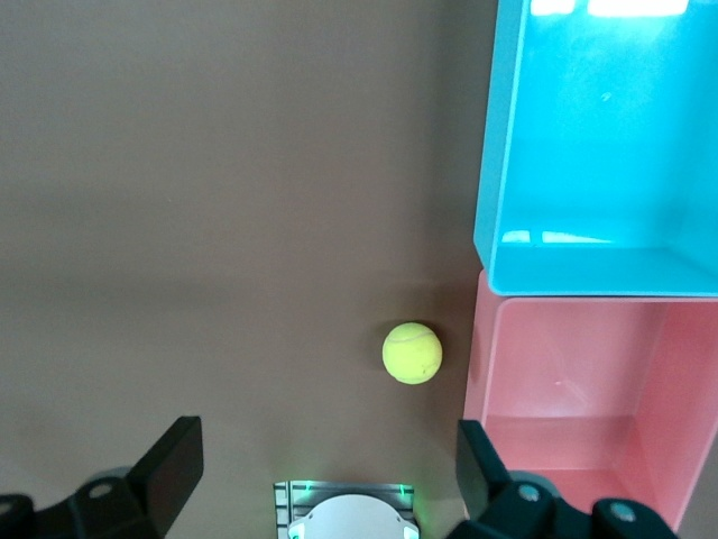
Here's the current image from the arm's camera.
If this image were projected onto a see-through screen, is the pink bin near <583, 393> on the left or right for viewers on the projector's side?

Right.

To centre the blue bin near <499, 147> in the next shot, should the wrist yaw left or right?

Right.

